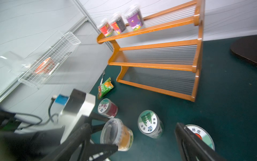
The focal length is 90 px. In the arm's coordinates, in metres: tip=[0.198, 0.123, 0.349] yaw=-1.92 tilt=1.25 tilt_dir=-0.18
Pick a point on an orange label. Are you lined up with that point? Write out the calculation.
Orange label: at (125, 137)
Going straight down, the gripper lands at: (175, 156)
Error right in the picture: about -0.085 m
Error up in the picture: about 0.023 m
Picture right, in the arm's axes = (cos(yaw), sin(yaw)) = (cos(-1.92), sin(-1.92)) = (-0.342, -0.940)
Picture up, in the arm's axes = (-sin(yaw), cos(yaw)) = (0.940, -0.342)
Move = error right * picture right + error up * picture up = -0.085 * (-0.342, -0.940) + 0.023 * (0.940, -0.342) = (0.051, 0.072) m
Goal = tip + move = (0.198, 0.123) + (0.051, 0.072) = (0.249, 0.195) m
Length of the move = sqrt(0.051^2 + 0.072^2) = 0.088 m
Lined up (within 0.02 m)? 0.088 >= 0.02, so no
